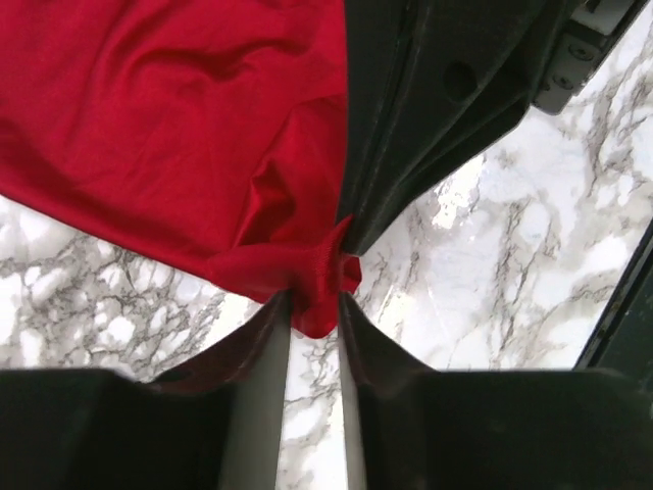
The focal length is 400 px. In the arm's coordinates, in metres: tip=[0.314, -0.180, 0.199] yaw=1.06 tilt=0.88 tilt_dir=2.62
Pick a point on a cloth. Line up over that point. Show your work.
Cloth: at (176, 128)
Going straight down, the gripper lands at: (317, 274)
Offset right in the picture ≈ -0.111 m
Offset up in the picture ≈ 0.116 m
Picture right, in the arm's axes = (cos(yaw), sin(yaw)) = (cos(1.06), sin(1.06)) = (0.489, 0.872)
Picture up, in the arm's axes = (-sin(yaw), cos(yaw)) = (-0.872, 0.489)
Move = offset right * picture right + offset up * picture up = -0.111 * (0.489, 0.872) + 0.116 * (-0.872, 0.489) = (-0.155, -0.040) m
New position = tip + move = (0.314, -0.180) + (-0.155, -0.040) = (0.159, -0.220) m
Distance to move = sqrt((-0.155)^2 + (-0.040)^2) = 0.160 m
Already lined up (within 0.02 m)? 0.160 >= 0.02, so no
